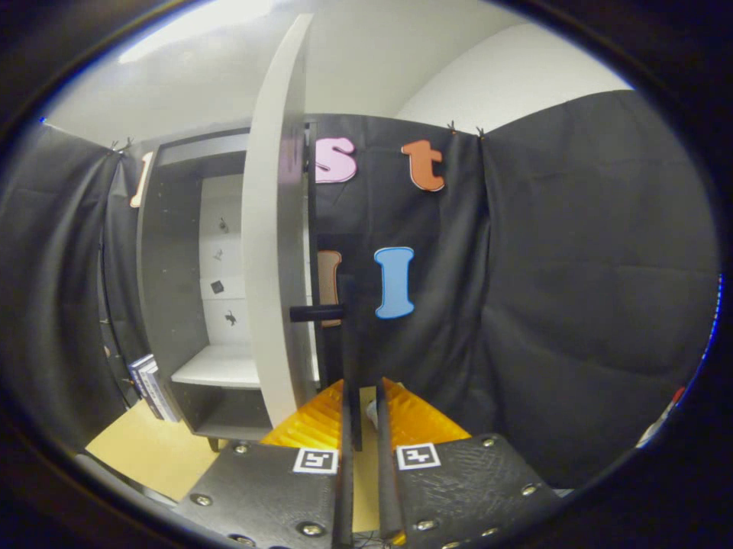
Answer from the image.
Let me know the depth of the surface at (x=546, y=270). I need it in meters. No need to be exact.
0.81 meters
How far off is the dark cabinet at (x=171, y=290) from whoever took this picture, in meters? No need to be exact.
0.50 meters
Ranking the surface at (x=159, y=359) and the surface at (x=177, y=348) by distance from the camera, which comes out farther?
the surface at (x=177, y=348)
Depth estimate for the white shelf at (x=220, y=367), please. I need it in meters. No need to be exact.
0.51 meters
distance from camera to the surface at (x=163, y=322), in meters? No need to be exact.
0.44 meters
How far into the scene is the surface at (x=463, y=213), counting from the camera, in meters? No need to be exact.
1.06 meters
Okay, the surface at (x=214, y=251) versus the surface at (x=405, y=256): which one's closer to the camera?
the surface at (x=214, y=251)
